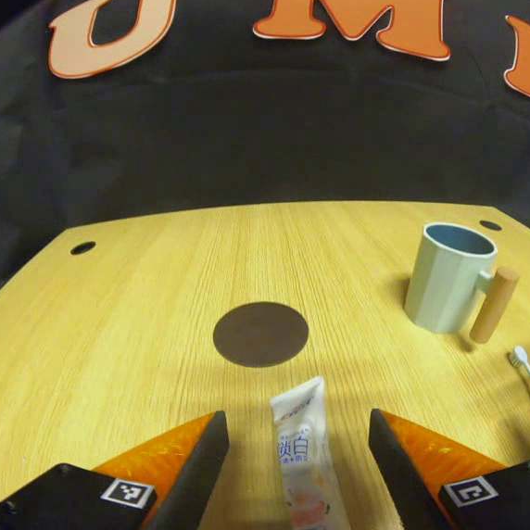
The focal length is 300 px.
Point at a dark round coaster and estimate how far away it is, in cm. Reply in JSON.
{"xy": [260, 334], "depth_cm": 24.7}
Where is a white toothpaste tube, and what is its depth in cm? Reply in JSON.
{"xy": [309, 475], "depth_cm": 13.5}
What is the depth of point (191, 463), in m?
0.087
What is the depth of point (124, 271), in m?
0.342
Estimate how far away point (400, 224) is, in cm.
45.7
